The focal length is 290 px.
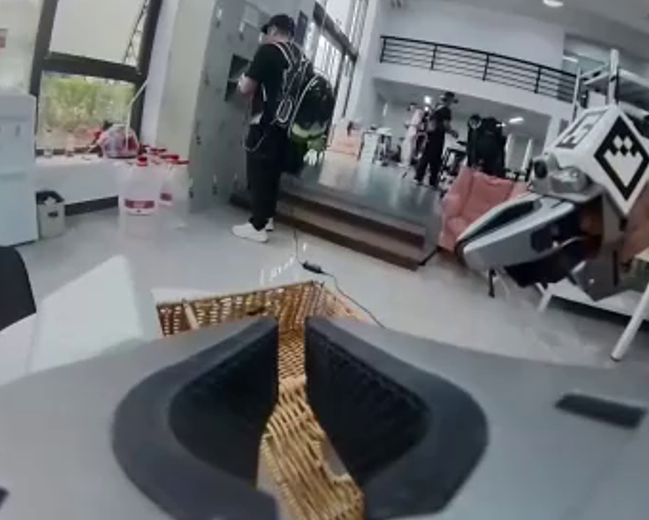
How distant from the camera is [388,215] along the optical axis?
2869 millimetres

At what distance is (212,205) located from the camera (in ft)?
8.091

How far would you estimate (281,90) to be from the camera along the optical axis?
1.607 m

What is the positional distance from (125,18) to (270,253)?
2302 mm

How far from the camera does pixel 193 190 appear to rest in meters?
2.152

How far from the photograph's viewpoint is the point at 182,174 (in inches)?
74.67

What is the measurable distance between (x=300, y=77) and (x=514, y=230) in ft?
5.999

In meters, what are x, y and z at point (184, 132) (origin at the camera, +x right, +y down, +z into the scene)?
(-1.084, -0.934, 1.887)

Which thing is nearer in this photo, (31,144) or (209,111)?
(31,144)

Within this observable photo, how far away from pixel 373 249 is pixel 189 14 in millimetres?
2455

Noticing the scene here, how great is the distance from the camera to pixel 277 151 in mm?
1850

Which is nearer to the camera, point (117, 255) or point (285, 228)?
point (117, 255)

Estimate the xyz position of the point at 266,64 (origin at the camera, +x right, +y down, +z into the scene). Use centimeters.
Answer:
(-36.0, -123.0, 151.0)

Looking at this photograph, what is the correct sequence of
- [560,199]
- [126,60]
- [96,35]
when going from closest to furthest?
[560,199] → [96,35] → [126,60]

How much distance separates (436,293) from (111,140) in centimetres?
271.8

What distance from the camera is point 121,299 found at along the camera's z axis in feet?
4.083

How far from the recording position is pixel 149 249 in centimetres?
165.9
